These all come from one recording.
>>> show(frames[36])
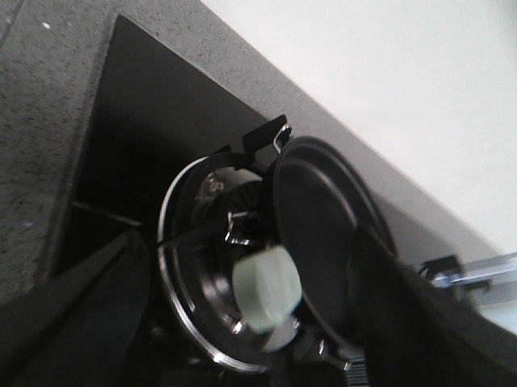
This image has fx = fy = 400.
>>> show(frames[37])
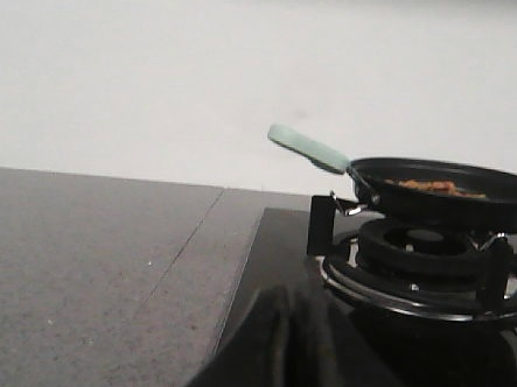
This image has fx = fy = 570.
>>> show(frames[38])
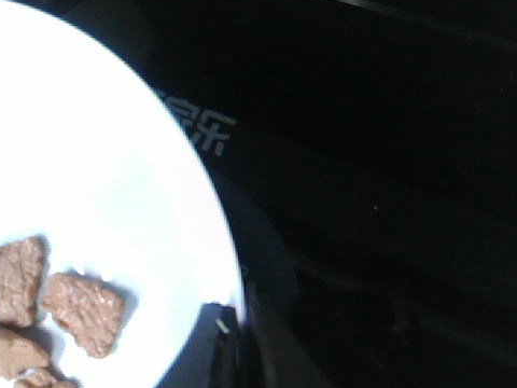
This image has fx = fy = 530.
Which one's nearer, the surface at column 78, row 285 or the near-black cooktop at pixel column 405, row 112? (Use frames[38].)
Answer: the surface at column 78, row 285
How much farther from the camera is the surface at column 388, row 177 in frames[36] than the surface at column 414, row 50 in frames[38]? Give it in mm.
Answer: 488 millimetres
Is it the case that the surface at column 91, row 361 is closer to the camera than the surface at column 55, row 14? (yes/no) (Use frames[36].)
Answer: yes
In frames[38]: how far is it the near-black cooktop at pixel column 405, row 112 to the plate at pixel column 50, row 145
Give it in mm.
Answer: 116 millimetres
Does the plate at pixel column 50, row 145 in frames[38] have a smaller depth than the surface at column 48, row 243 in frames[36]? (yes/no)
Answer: yes
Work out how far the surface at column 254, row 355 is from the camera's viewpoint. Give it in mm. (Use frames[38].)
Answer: 91 millimetres
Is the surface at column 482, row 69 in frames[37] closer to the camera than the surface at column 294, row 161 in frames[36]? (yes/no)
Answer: no
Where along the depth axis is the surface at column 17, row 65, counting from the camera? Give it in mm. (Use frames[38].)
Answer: 130 millimetres
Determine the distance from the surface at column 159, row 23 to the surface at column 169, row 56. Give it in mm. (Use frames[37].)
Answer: 40 millimetres
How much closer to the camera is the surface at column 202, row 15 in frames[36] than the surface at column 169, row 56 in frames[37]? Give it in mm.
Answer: 291 millimetres
